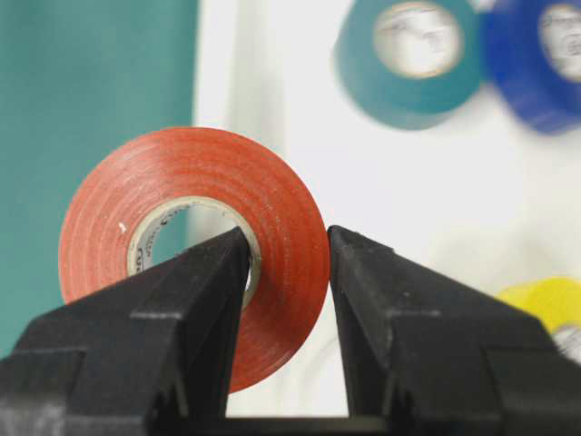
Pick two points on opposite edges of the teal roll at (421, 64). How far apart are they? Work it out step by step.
Actual size ≈ 7.1 cm
Endpoints: (336, 64), (480, 64)
Apparent size = 480 - 336 = 144 px
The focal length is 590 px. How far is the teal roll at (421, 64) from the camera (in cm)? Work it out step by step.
Depth = focal length × actual size / apparent size = 590 × 7.1 / 144 = 29.1 cm
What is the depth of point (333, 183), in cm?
26.2
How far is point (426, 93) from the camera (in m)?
0.268
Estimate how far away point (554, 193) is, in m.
0.279
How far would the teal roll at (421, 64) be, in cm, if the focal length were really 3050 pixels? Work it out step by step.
Depth = focal length × actual size / apparent size = 3050 × 7.1 / 144 = 150.4 cm
